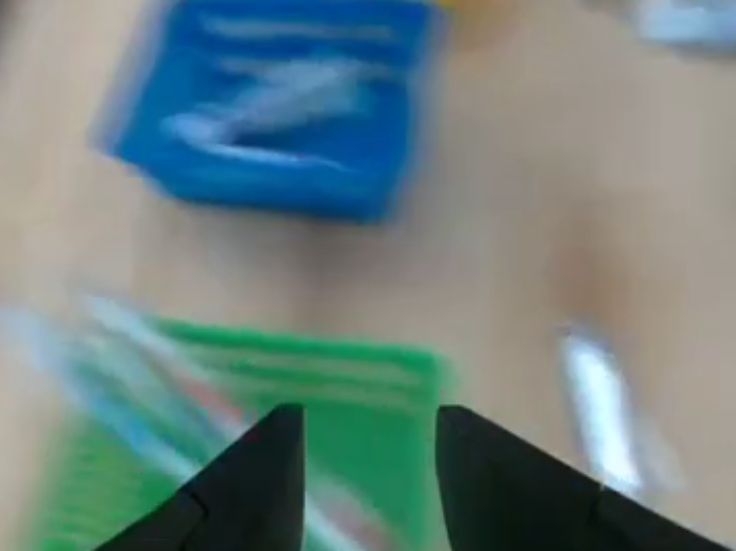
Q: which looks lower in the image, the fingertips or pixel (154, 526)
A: Pixel (154, 526).
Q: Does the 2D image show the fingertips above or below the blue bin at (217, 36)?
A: Below.
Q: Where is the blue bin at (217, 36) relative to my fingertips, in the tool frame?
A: 2.6 in left, 3.2 in up, 12.6 in forward.
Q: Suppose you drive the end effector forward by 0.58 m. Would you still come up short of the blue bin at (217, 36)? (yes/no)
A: No.
